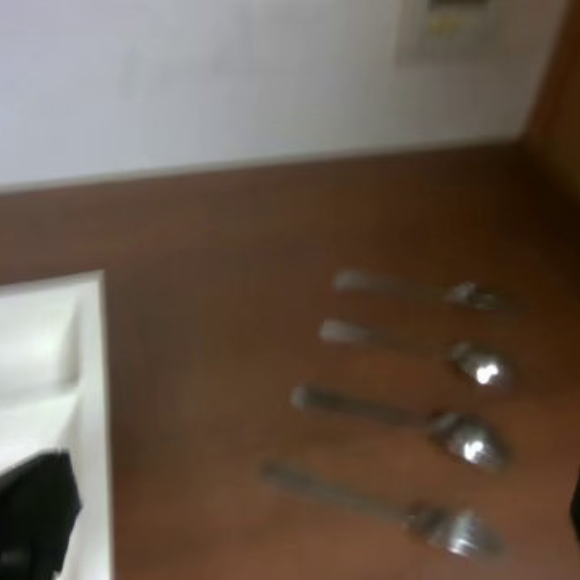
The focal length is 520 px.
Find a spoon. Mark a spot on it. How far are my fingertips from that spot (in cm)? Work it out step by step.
Where the fingertips would meet: pixel (318, 480), depth ≈ 9.5 cm
Spoon: pixel (450, 530), depth ≈ 38.2 cm
Ahead = object depth - fingertip depth = 38.2 - 9.5 = 28.7 cm
Right of the fingertips ≈ 9.6 cm
Down from the fingertips ≈ 14.3 cm
Straight-line distance = √(ahead² + right² + down²) = √(28.7² + 9.6² + 14.3²) = 33.5 cm
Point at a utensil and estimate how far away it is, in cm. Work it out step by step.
Location: (479, 363)
Opposite edges: (323, 321), (508, 373)
Size in pixels = √((508 - 323)² + (373 - 321)²) = 192 px
Actual size ≈ 18.0 cm
Depth = focal length · actual size / size in pixels = 520 · 18.0 / 192 = 48.8 cm
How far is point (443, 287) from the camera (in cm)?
55.9
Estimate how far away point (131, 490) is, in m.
0.387
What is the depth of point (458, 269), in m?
0.579
